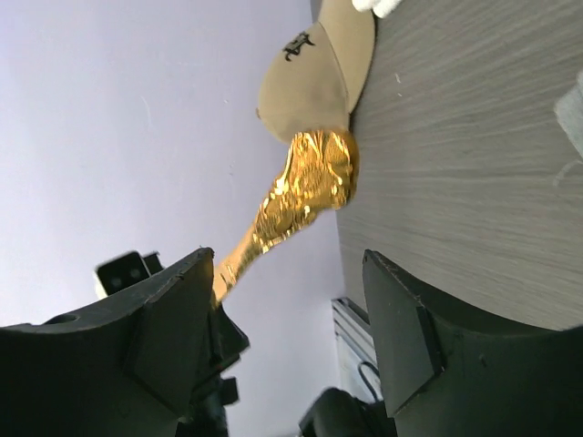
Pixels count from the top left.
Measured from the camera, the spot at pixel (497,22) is 25.2 centimeters away.
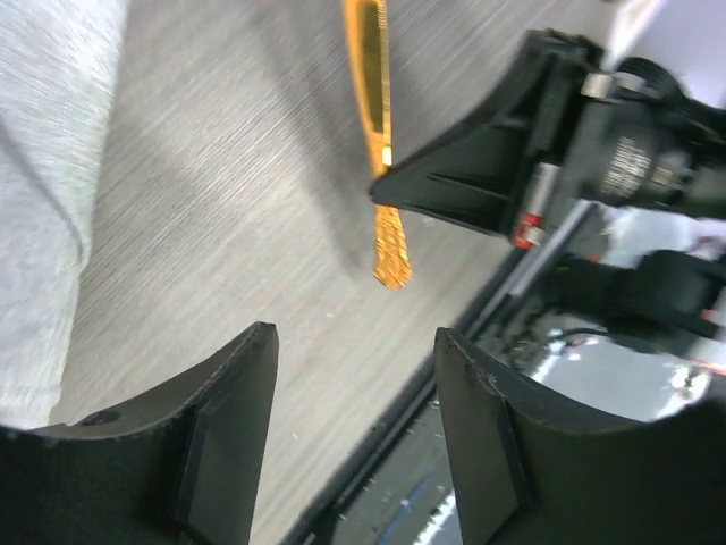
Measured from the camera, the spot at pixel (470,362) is 10.2 centimeters away.
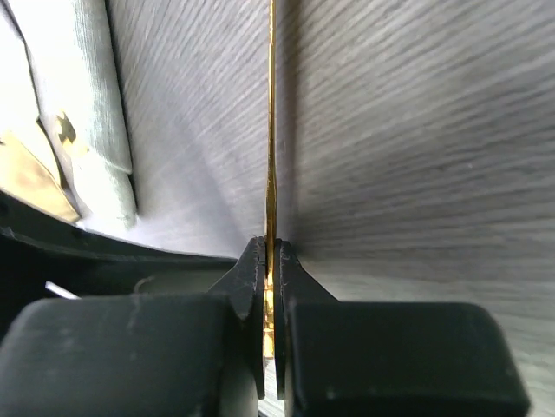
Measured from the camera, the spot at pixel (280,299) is 8.3 centimeters away.
